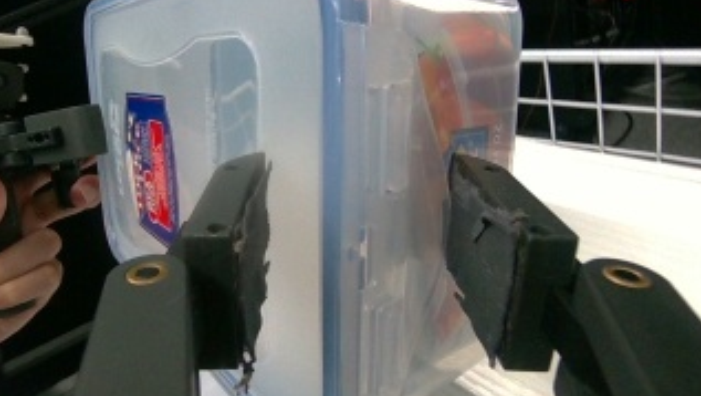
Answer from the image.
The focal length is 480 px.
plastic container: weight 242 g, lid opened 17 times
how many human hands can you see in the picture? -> there's one hand, over on the left side.
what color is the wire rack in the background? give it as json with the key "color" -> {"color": "white"}
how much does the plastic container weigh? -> 242 g
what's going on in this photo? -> a gripper with two dark jaws is around a see-through plastic container with a blue edge, with someone's hand on the left and a white wire rack on the right.
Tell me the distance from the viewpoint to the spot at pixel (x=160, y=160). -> 7.5 inches
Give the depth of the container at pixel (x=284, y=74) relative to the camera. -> 3.7 inches
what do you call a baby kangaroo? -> a joey
